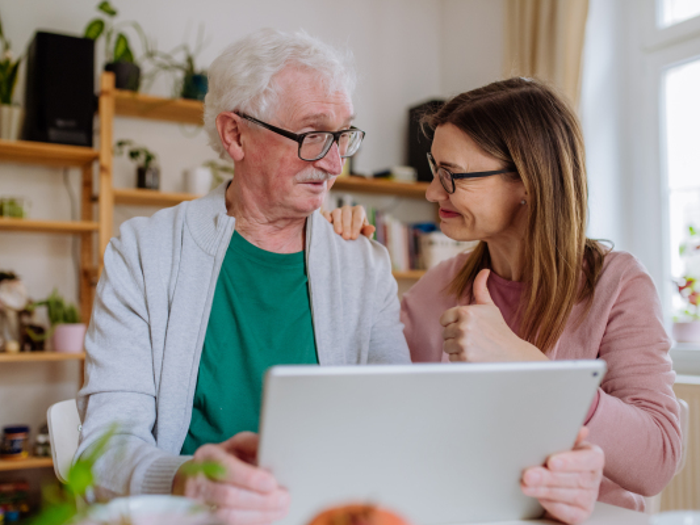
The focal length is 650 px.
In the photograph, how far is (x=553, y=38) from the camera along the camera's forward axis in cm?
312

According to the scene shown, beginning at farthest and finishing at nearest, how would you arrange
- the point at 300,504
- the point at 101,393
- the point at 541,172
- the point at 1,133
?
1. the point at 1,133
2. the point at 541,172
3. the point at 101,393
4. the point at 300,504

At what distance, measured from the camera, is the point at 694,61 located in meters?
2.93

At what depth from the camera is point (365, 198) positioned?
388 centimetres

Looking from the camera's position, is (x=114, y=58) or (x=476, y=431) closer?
(x=476, y=431)

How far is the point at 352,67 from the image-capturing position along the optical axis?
145 cm

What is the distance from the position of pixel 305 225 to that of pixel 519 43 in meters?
2.35

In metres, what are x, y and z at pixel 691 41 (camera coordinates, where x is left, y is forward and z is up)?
(-1.54, 2.90, 1.00)

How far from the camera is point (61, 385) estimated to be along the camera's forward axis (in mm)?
3023

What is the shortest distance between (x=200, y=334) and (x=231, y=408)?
0.15 meters

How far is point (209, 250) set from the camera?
1.26 metres

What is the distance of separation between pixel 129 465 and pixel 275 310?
0.48 metres

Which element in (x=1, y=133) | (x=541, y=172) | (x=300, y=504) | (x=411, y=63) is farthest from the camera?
(x=411, y=63)

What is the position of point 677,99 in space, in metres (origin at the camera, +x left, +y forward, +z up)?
(-1.52, 3.00, 0.76)

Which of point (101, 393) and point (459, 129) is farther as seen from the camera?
point (459, 129)

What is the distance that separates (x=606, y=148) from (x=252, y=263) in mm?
2312

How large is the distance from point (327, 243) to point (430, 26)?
10.3 ft

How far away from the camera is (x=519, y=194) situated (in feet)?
4.59

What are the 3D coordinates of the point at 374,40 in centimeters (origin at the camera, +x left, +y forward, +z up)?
(-15, 396, 136)

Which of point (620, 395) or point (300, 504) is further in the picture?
point (620, 395)

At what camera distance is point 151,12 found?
3.35 meters

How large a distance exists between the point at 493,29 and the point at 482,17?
0.13m

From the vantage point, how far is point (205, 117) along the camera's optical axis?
58.2 inches
